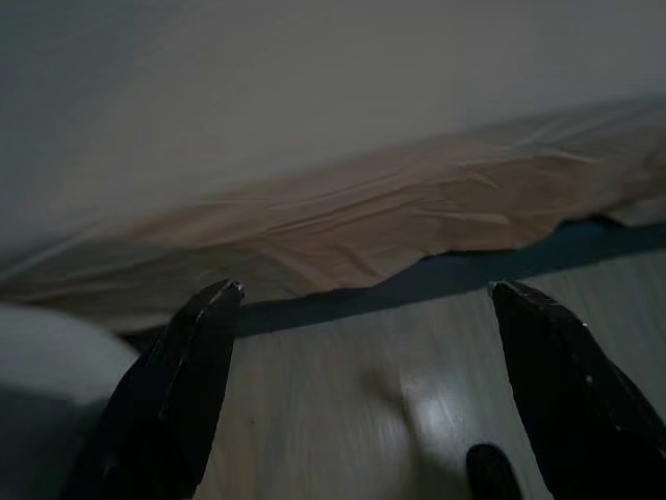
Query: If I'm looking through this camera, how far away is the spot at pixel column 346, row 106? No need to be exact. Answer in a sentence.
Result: Measured from the camera, the spot at pixel column 346, row 106 is 0.40 m away.
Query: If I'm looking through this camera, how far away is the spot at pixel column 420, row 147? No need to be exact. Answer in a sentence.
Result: Measured from the camera, the spot at pixel column 420, row 147 is 0.38 m away.
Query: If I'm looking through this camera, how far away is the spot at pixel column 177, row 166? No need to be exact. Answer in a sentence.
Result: Measured from the camera, the spot at pixel column 177, row 166 is 0.39 m away.
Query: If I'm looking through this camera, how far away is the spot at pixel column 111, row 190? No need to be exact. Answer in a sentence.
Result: Measured from the camera, the spot at pixel column 111, row 190 is 0.38 m away.
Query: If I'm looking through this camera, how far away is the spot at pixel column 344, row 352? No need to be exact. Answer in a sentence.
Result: Measured from the camera, the spot at pixel column 344, row 352 is 0.75 m away.
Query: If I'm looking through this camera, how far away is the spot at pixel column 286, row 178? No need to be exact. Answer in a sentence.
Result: Measured from the camera, the spot at pixel column 286, row 178 is 0.38 m away.
